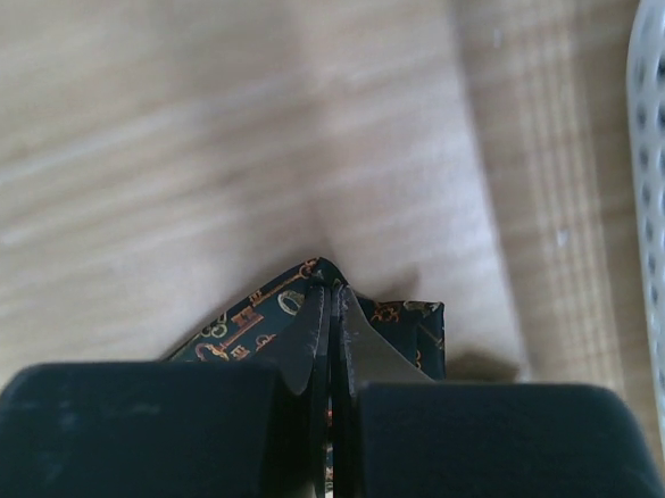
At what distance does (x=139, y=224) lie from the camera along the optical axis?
14.9cm

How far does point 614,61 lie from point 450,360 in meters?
0.112

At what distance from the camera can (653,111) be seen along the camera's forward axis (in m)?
0.119

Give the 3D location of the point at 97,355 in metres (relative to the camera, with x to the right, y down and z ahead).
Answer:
(-0.088, 0.040, 0.168)

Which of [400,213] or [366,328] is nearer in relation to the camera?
[366,328]

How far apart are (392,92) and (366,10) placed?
0.024 metres

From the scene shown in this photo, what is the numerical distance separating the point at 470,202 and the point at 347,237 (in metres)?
0.042

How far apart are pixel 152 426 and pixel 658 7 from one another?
0.148 metres

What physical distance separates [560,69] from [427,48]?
1.60 inches

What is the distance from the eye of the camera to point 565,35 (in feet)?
0.415

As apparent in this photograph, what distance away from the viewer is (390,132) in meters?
0.137

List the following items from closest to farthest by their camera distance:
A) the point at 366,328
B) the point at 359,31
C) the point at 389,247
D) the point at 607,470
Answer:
the point at 607,470 < the point at 366,328 < the point at 359,31 < the point at 389,247

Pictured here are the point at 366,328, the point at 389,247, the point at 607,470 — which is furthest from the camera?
the point at 389,247

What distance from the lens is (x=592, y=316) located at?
0.160 meters

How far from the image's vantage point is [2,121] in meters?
0.137

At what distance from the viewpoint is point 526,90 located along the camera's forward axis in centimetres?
13.2

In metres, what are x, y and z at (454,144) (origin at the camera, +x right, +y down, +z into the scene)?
(0.038, -0.033, 0.138)

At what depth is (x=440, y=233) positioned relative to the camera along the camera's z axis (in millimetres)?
149

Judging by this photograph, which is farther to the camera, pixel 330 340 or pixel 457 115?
pixel 457 115

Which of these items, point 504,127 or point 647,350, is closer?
point 504,127

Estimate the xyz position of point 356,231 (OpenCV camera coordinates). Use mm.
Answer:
(8, -6, 149)

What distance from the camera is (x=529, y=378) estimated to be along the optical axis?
6.68 inches

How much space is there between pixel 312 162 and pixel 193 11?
0.178ft
